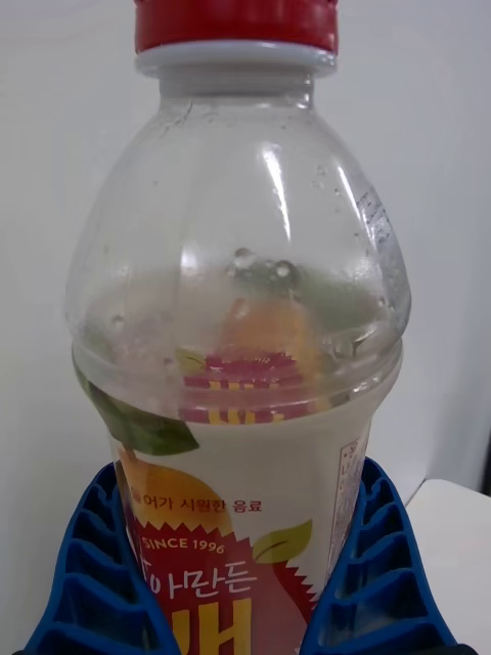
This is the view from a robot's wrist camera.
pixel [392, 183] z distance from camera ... 37.0 cm
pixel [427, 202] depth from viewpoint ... 44.3 cm
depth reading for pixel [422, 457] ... 67.4 cm
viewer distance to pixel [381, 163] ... 34.7 cm
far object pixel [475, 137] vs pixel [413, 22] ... Pixel [475, 137]
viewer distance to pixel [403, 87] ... 34.7 cm
